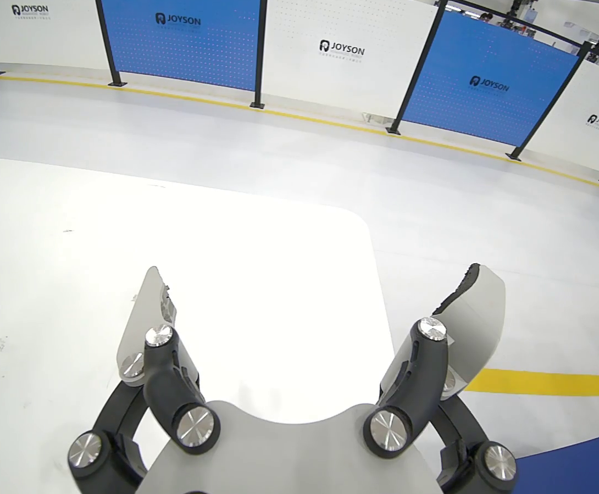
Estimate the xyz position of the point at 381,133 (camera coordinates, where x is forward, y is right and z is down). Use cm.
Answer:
(255.0, 80.1, -114.9)

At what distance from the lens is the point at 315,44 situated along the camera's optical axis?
204.6 cm

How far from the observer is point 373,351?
286 mm

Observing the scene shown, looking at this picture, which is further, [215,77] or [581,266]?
[215,77]

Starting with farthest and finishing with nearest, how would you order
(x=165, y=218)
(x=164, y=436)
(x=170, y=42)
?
(x=170, y=42) > (x=165, y=218) > (x=164, y=436)

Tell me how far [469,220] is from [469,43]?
1538 millimetres

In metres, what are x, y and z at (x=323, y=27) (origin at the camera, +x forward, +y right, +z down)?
(1.964, 0.184, -1.747)

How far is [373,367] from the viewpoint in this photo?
27.3 cm

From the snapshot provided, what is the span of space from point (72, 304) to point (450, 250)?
5.516 feet

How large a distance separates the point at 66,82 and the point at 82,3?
0.710 meters

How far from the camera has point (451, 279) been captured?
53.30 inches

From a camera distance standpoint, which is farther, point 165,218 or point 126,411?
point 165,218

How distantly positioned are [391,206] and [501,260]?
756mm

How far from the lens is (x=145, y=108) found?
211.8cm

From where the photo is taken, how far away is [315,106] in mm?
2461

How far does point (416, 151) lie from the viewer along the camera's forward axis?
240.1 cm

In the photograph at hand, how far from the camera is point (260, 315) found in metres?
0.304

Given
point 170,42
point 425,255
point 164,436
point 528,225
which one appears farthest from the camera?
point 170,42

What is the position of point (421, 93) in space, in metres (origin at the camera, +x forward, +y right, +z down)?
(2.279, 1.110, -1.415)

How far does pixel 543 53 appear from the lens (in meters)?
1.952

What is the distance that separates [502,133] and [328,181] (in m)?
2.115

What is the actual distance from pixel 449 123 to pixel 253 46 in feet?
6.360
